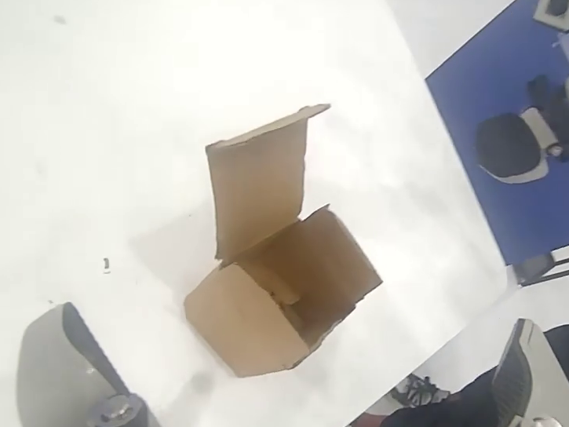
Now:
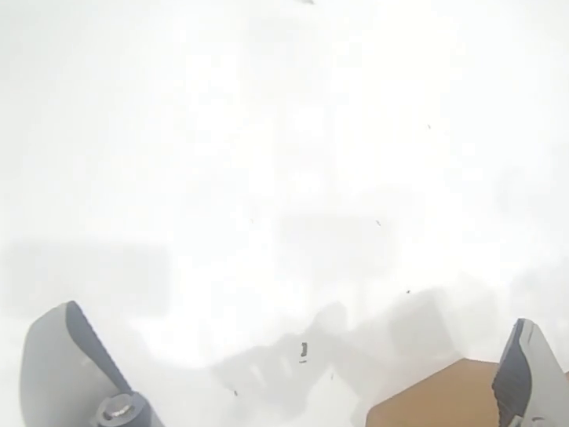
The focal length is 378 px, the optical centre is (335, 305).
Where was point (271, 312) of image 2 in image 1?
[71, 235]
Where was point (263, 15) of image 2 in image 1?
[24, 30]
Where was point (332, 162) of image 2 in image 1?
[102, 125]
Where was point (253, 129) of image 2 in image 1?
[28, 106]
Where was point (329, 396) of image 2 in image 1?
[138, 295]
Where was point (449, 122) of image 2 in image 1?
[196, 94]
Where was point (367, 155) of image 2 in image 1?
[131, 119]
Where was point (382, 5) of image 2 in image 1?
[123, 18]
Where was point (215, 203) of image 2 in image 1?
[5, 160]
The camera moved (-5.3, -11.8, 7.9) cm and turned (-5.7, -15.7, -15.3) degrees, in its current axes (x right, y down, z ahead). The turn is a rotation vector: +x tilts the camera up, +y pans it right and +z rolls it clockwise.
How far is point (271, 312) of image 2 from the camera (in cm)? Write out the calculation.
Same point in image 1: (71, 235)
Lens distortion: too large to triangulate
Depth by eye: about 21.0 cm
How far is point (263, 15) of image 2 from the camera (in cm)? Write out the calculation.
Same point in image 1: (24, 30)
Lens distortion: too large to triangulate
Depth by eye: about 20.7 cm
